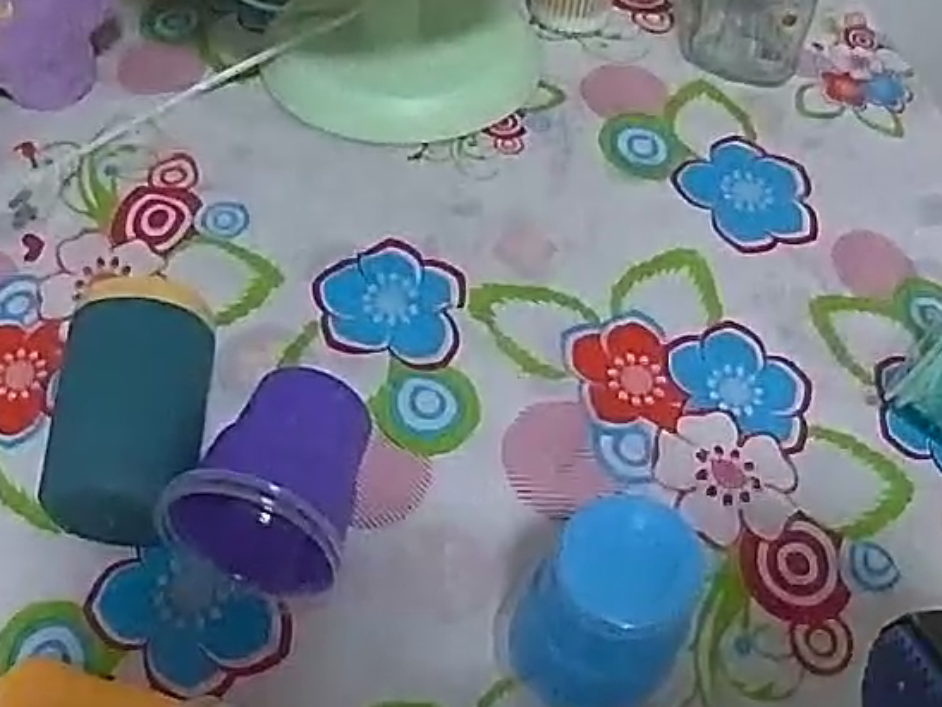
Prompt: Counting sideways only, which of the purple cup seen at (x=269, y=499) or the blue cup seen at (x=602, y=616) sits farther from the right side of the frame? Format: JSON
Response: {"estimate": "the purple cup"}

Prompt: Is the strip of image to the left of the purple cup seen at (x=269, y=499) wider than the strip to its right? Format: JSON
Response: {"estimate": "no"}

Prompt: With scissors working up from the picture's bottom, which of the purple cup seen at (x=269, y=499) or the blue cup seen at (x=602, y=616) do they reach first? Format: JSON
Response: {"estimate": "the blue cup"}

